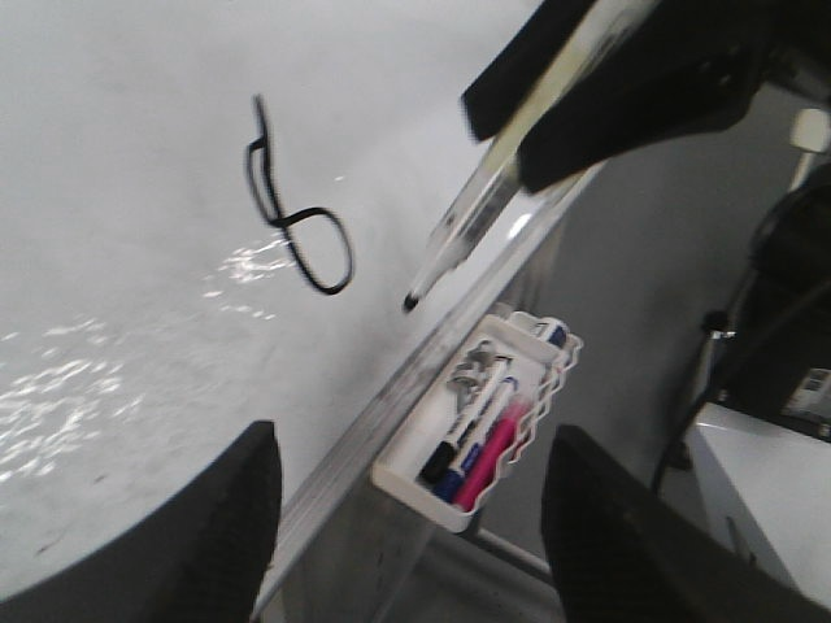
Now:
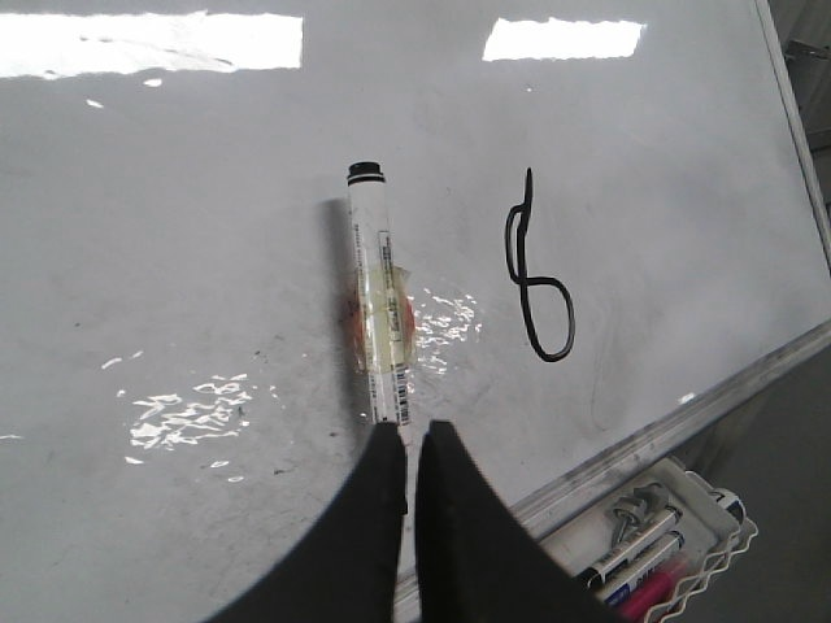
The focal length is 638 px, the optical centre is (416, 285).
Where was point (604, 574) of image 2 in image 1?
[456, 442]
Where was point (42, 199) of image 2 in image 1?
out of view
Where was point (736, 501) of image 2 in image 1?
[558, 326]
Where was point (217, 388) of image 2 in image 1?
out of view
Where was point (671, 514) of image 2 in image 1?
[502, 363]
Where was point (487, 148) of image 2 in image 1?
[194, 86]
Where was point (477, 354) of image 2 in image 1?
[250, 320]
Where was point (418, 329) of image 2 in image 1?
[171, 322]
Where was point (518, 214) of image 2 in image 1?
[258, 151]
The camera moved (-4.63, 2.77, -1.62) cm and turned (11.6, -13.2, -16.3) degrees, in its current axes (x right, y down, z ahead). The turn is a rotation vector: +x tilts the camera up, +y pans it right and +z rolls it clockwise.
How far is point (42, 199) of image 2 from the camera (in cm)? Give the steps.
In image 1: out of view, so can't triangulate
Depth by eye ≈ 20.5 cm
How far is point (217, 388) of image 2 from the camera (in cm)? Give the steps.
In image 1: out of view, so can't triangulate
Depth by eye ≈ 23.0 cm
